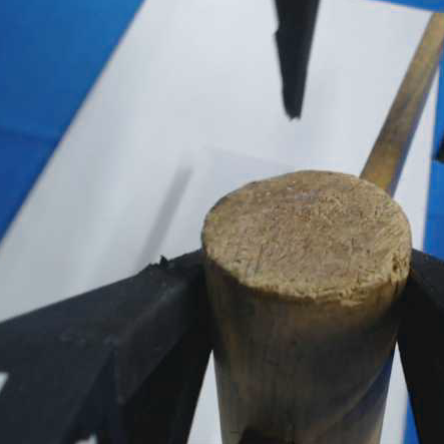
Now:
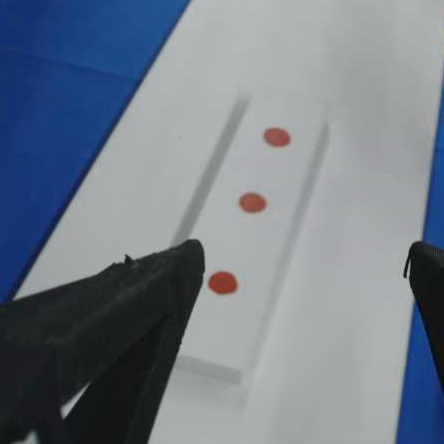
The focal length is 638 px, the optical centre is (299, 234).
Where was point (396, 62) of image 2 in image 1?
[375, 107]
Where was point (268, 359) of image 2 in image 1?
out of view
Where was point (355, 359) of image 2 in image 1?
out of view
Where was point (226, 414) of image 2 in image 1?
out of view
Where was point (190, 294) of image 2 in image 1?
on the gripper
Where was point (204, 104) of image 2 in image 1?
[138, 174]
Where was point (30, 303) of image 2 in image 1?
on the gripper
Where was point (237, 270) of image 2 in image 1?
hidden
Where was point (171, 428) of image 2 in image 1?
out of view
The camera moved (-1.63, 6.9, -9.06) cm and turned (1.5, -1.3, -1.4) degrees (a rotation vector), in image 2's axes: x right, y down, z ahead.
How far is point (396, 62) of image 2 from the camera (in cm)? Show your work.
In image 1: (375, 107)
Lens distortion: small
Corrected for the turn = (375, 107) rotated by (-1.5, 1.3, 1.4) degrees = (392, 126)
Shift in y = 126 - 62 = 64 px
Pixels from centre = 126 - 234 = -108 px
Depth = (focal length * move down - pixels from centre * move ahead) / shift = (638 * 6.9 - (-108) * (-9.06)) / 64 = (4402.2 - 978.48) / 64 = 3423.72 / 64 = 53.5 cm
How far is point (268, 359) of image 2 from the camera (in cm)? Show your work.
In image 1: out of view, so can't triangulate
Depth ≈ 35.9 cm
